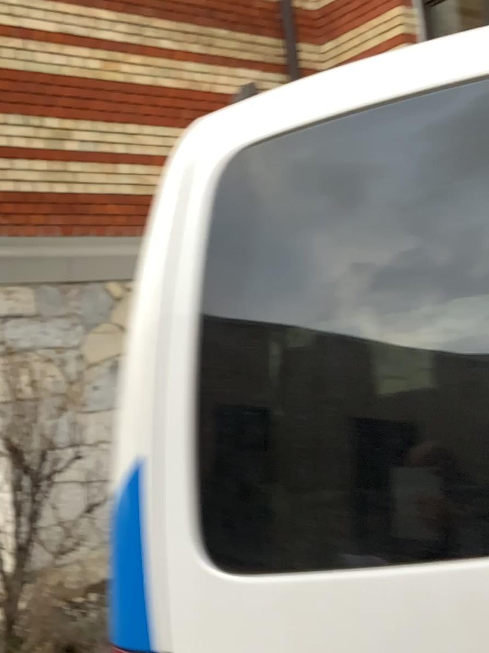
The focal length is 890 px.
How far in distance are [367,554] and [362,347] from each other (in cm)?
25

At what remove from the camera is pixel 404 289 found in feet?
3.62

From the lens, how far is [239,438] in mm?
1125

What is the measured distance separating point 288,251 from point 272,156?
144mm

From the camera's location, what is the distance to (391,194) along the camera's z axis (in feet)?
3.74

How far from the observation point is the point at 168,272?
1.22 meters

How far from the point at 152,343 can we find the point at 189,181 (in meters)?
0.23

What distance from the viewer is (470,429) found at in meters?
1.03

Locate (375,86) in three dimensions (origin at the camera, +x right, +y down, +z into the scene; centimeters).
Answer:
(17, -32, 120)

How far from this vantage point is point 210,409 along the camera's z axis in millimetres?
1136

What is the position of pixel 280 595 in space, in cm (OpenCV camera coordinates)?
(4, 33, 107)

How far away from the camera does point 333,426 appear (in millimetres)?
1087

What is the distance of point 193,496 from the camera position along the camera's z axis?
112cm

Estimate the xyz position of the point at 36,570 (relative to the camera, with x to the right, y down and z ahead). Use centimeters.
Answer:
(-97, 114, 408)

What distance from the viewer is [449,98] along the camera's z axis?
1.17 meters

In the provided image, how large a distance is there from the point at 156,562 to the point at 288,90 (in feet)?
2.16
